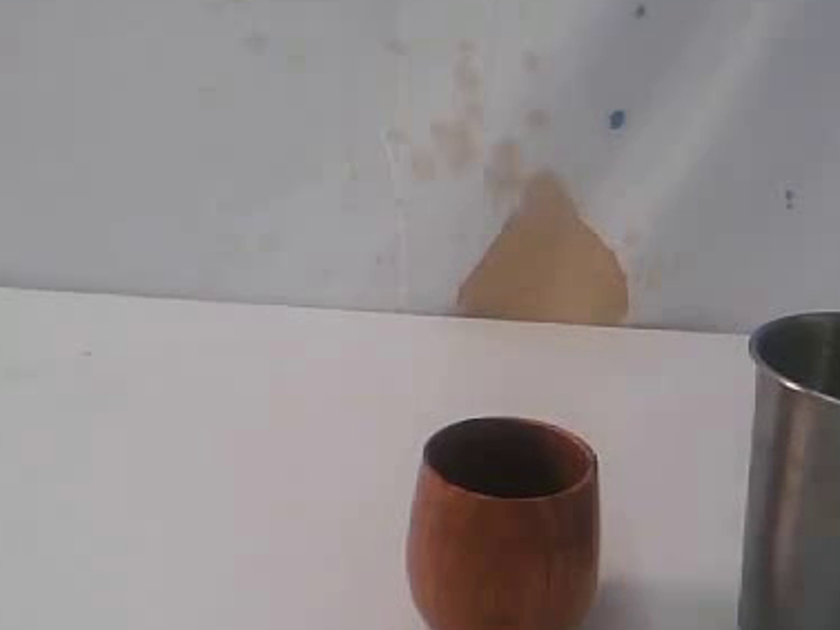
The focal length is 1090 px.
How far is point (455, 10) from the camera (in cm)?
62.9
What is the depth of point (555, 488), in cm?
42.0
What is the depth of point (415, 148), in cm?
67.0
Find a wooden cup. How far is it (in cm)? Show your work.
Location: (504, 533)
Edge pixels: (410, 526), (598, 543)
Size in the image = √((598 − 410)² + (543 − 526)²) = 189 px
Physical size ≈ 6.9 cm
Depth = focal length × physical size / size in the image = 1090 × 6.9 / 189 = 39.8 cm
